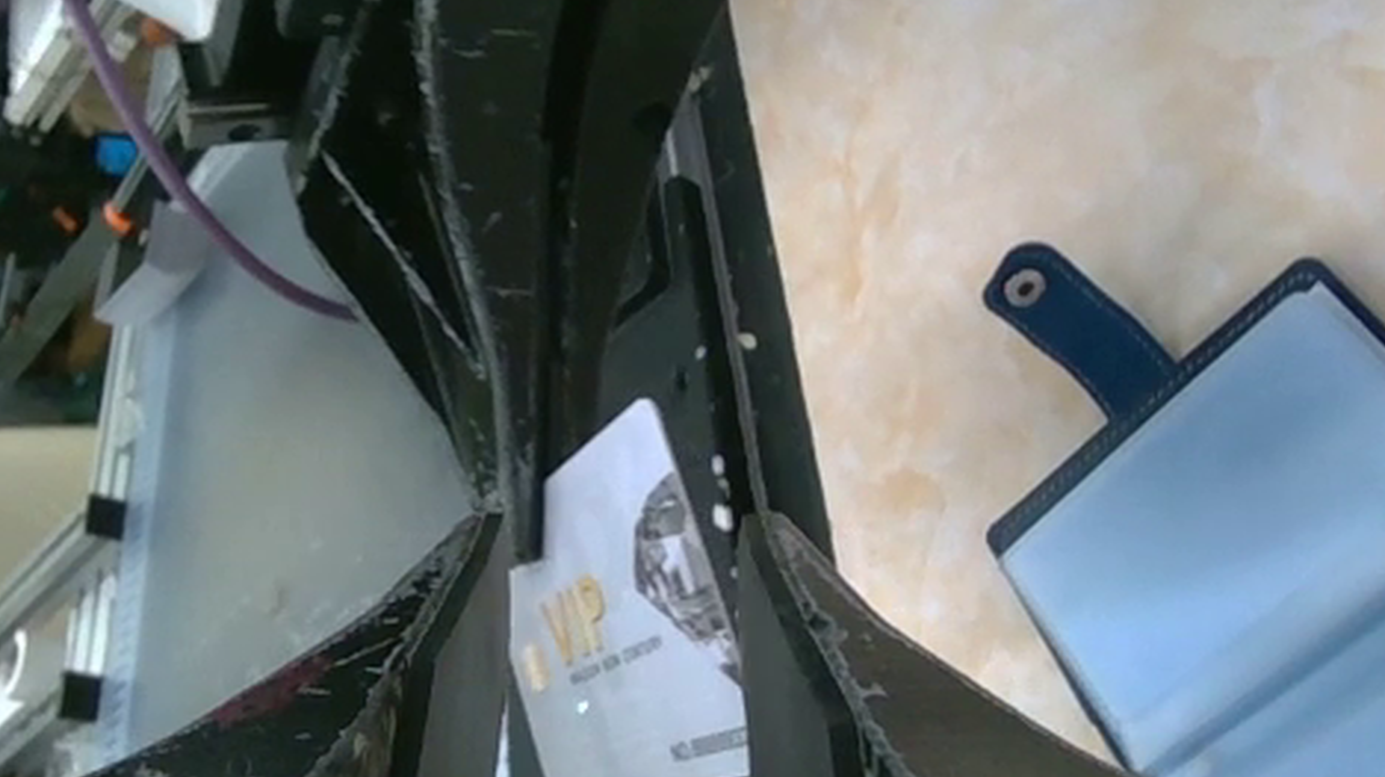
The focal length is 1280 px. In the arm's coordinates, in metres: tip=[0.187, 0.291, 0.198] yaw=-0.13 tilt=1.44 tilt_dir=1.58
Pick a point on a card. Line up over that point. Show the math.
Card: at (630, 669)
Spot straight below the gripper: (1266, 767)
Gap right in the picture ≈ -0.043 m
Gap up in the picture ≈ 0.001 m
Picture right, in the arm's axes = (cos(yaw), sin(yaw)) = (cos(-0.13), sin(-0.13)) = (0.992, -0.130)
Picture up, in the arm's axes = (-sin(yaw), cos(yaw)) = (0.130, 0.992)
Move = gap right · picture right + gap up · picture up = -0.043 · (0.992, -0.130) + 0.001 · (0.130, 0.992) = (-0.043, 0.007) m
New position = tip + move = (0.187, 0.291) + (-0.043, 0.007) = (0.144, 0.298) m
Distance to move = √((-0.043)² + 0.007²) = 0.044 m
Lined up to begin with (within 0.02 m)? 0.044 ≥ 0.02, so no
